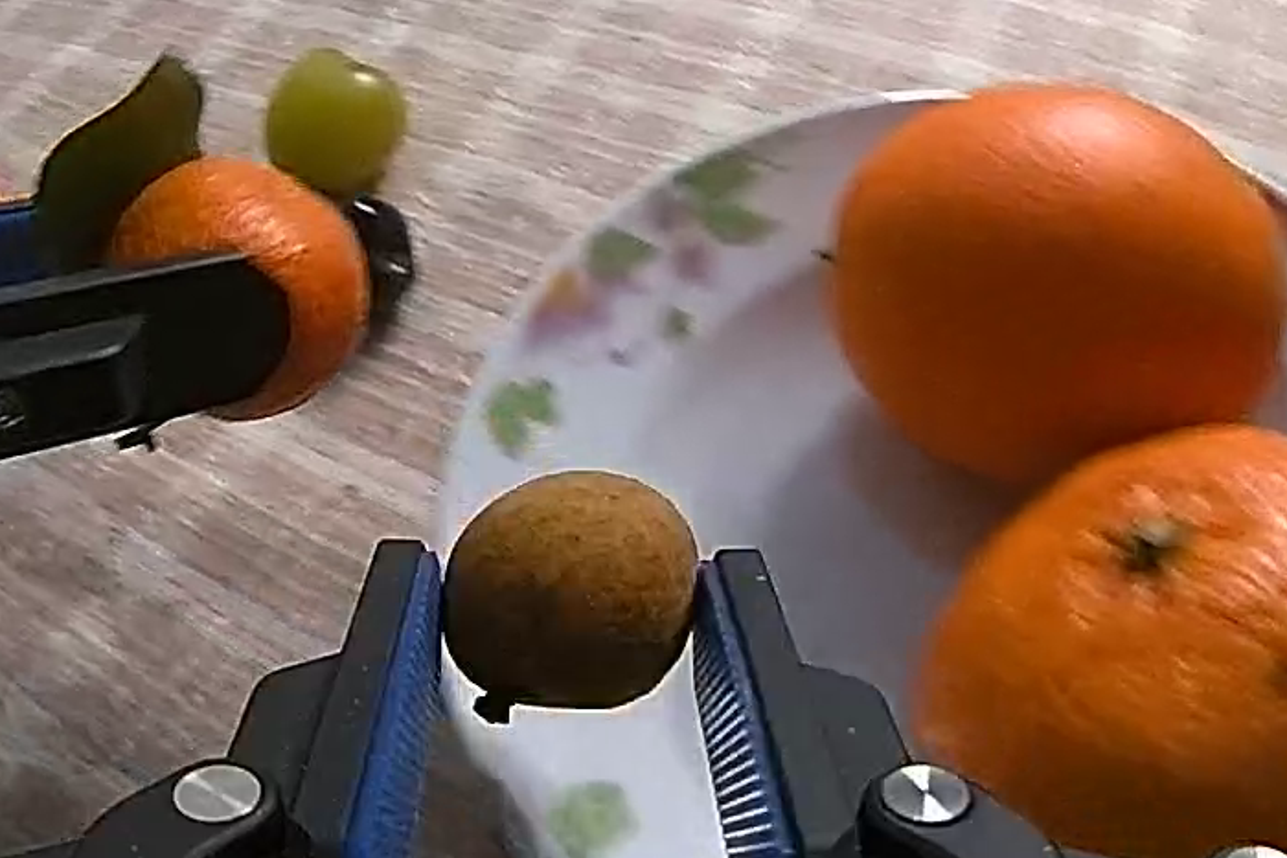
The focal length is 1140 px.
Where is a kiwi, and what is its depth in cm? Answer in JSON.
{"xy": [570, 579], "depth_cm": 11.4}
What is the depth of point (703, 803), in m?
0.146
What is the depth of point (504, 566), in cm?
11.5
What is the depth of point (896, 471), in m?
0.191
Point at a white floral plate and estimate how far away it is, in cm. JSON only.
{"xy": [673, 355], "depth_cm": 19.6}
